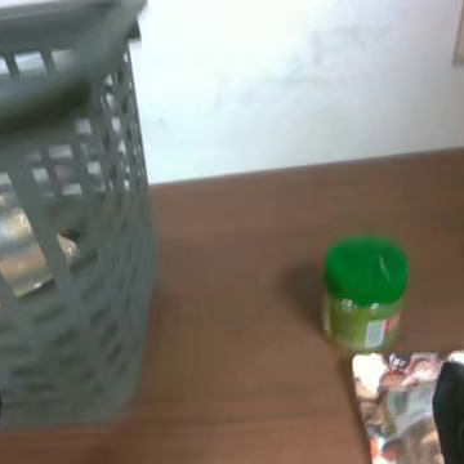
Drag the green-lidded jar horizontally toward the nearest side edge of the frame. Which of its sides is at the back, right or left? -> left
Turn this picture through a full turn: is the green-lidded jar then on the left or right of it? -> right
